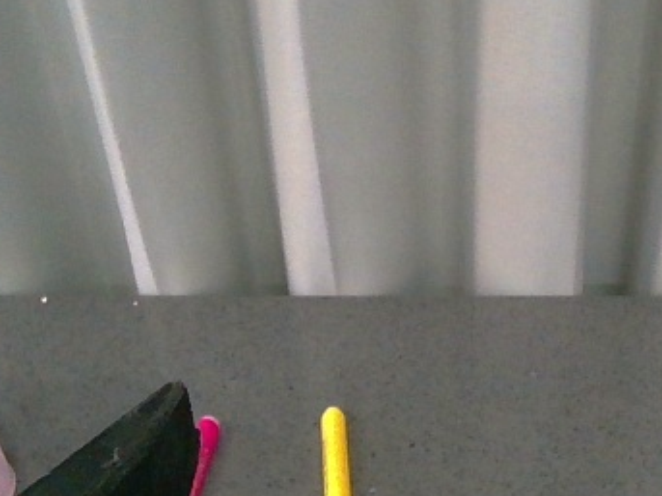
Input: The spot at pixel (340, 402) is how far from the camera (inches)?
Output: 21.3 inches
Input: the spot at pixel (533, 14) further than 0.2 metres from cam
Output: Yes
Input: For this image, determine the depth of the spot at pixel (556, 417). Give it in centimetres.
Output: 50.5 centimetres
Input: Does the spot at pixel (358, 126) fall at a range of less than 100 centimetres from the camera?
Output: Yes
